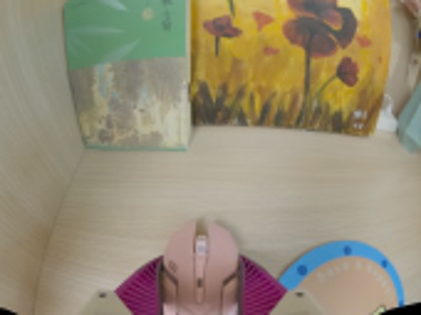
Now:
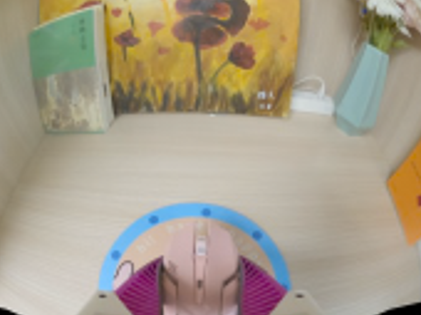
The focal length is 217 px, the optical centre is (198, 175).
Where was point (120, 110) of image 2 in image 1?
[201, 121]
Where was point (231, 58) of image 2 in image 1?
[339, 72]
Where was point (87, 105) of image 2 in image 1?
[164, 111]
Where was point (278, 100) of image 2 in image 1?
[369, 120]
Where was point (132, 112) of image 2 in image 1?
[218, 125]
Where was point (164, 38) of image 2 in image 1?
[273, 36]
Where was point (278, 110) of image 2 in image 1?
[367, 130]
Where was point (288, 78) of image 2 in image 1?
[379, 98]
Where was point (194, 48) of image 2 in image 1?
[305, 55]
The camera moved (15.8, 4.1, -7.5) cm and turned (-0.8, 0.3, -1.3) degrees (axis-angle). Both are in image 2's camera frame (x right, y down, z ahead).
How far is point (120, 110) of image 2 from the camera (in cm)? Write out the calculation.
Same point in image 1: (201, 121)
Lens distortion: too large to triangulate
Estimated depth ≈ 39.4 cm
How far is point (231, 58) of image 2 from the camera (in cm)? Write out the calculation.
Same point in image 1: (339, 72)
Lens distortion: too large to triangulate
Estimated depth ≈ 31.9 cm
